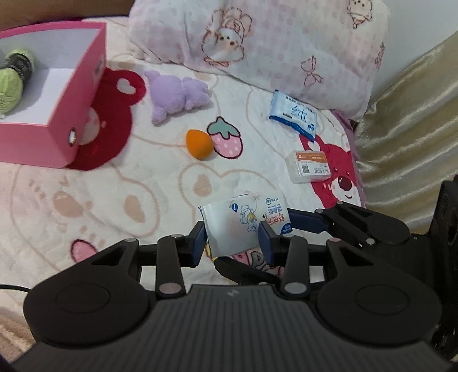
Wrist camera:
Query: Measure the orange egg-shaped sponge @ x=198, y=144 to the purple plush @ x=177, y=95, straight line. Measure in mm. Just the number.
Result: 93
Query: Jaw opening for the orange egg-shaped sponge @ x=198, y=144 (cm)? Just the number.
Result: 4.2
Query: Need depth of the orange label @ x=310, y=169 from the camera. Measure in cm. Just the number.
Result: 38.9
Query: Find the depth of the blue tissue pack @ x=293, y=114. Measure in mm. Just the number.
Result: 441
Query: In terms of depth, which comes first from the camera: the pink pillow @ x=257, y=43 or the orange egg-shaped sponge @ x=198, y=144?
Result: orange egg-shaped sponge
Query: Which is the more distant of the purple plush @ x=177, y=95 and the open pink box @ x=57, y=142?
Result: purple plush
